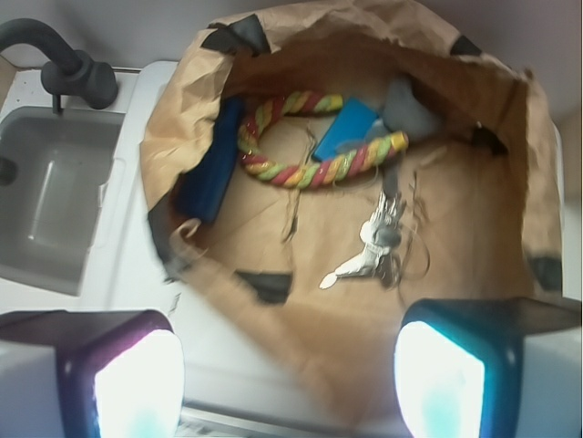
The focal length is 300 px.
the depth at the spot at (x=373, y=246), in meters? Leave out the unit. 0.251
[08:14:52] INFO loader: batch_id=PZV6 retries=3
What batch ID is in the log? The batch ID in the log is PZV6.
What is the depth value of the sink at (x=54, y=200), in meters? Leave out the unit. 0.353
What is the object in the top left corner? A dark faucet
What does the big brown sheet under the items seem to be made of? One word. Paper
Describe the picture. A crumpled brown sheet with black patches holds a striped twisted rope-like item, blue objects and a silvery item, next to a gray sink with a dark faucet, with gripper fingers at the bottom.
Estimate depth: the black faucet at (x=68, y=63). Use meters. Leave out the unit. 0.250
What's the 3D distance the spot at (x=373, y=246) to the black faucet at (x=68, y=63), in meters? Leave out the unit. 0.313
